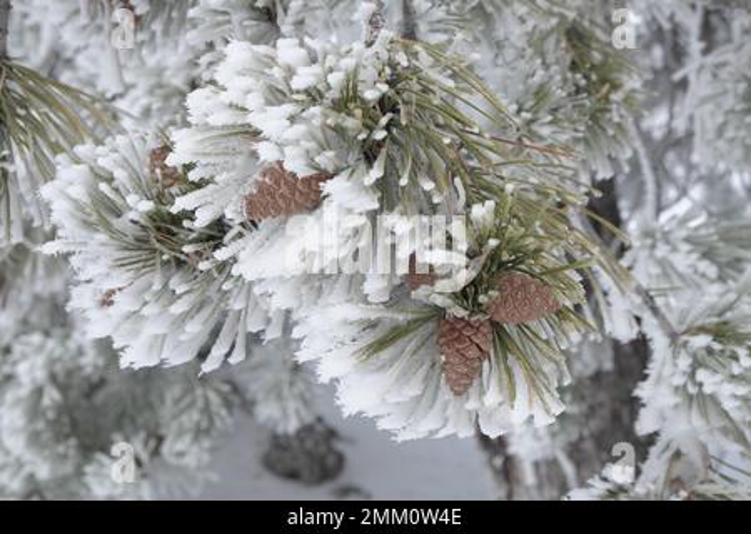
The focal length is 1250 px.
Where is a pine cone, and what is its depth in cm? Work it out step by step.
Location: (282, 194)
Opposite edges: (246, 204), (329, 177)
Size in the image = sqrt((329 - 246)^2 + (204 - 177)^2) = 87 px
Real size: about 5.5 cm
Depth = focal length * real size / size in the image = 1250 * 5.5 / 87 = 79.0 cm
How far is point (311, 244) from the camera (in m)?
0.761
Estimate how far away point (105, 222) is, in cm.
83.5
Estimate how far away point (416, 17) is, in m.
0.922
